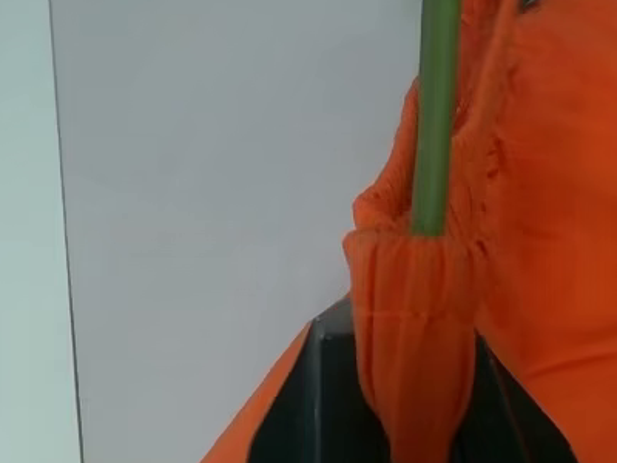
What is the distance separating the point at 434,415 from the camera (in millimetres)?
59

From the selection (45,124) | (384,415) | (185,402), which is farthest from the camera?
(45,124)

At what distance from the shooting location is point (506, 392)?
2.50 inches

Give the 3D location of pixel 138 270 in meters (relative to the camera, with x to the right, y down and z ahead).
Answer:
(-0.086, 0.020, 0.310)

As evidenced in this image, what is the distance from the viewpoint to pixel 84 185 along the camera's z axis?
0.352 meters

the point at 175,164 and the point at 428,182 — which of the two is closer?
the point at 428,182

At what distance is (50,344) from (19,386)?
2.6 centimetres

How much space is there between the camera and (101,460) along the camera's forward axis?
0.272 metres

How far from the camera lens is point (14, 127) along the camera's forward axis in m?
0.395

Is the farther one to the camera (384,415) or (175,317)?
(175,317)

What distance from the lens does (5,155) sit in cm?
38.7

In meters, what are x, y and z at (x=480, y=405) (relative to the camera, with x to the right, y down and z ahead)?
(0.018, 0.018, 0.061)

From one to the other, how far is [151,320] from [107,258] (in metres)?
0.049

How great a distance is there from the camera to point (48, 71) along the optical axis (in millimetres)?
406

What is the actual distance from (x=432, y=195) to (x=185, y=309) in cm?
23.9

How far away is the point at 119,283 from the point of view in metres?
0.312

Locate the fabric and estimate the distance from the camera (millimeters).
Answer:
[411, 380], 58 millimeters

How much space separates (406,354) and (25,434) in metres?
0.290
